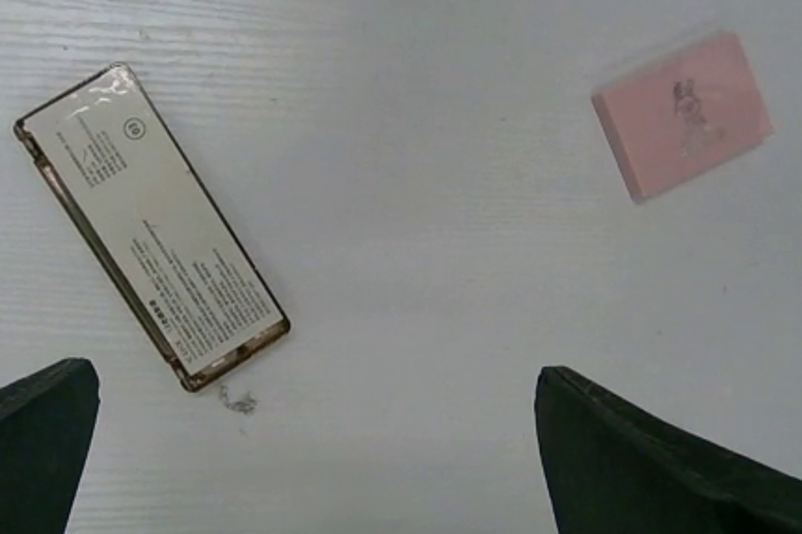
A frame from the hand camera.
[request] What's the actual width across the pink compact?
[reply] 0.053 m
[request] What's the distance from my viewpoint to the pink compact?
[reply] 0.328 m
